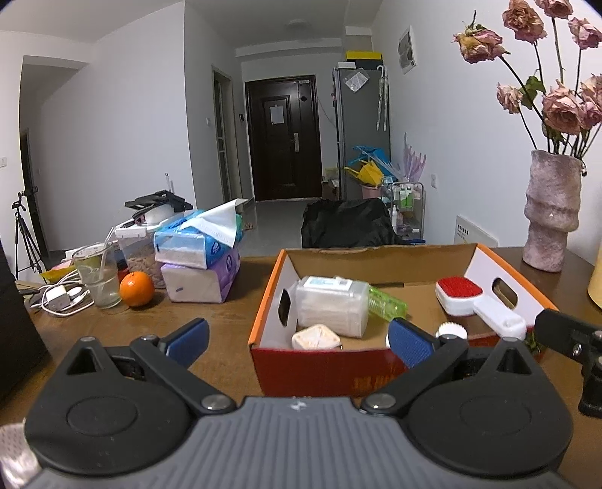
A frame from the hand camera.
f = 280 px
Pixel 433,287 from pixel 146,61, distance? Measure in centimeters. 312.4
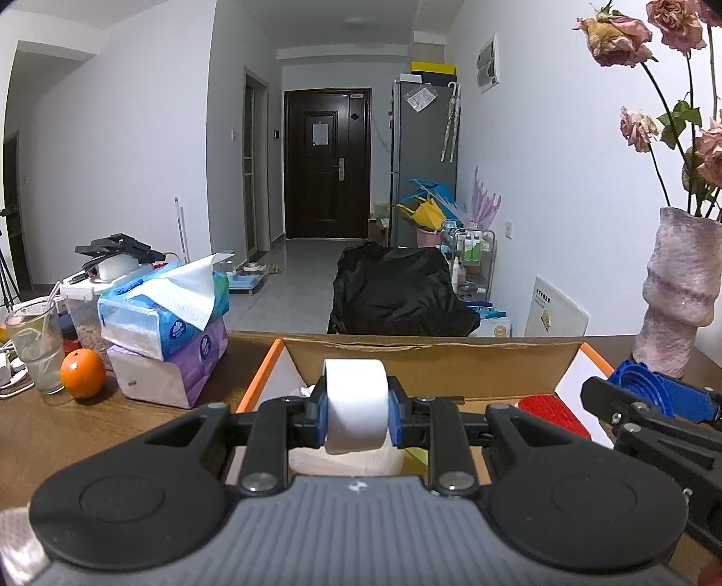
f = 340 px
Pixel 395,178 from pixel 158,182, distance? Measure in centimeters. 197.3
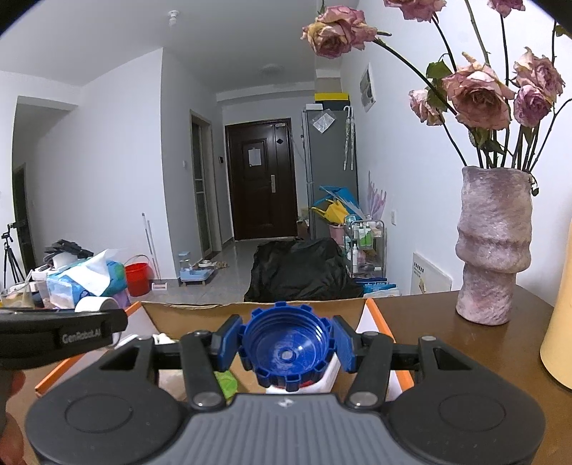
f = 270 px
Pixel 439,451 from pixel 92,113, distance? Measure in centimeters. 364.3
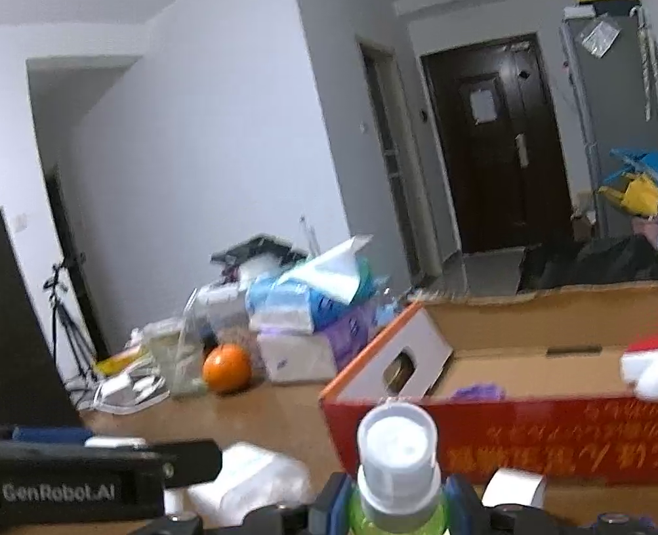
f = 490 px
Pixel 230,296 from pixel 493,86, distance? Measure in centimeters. 442.7
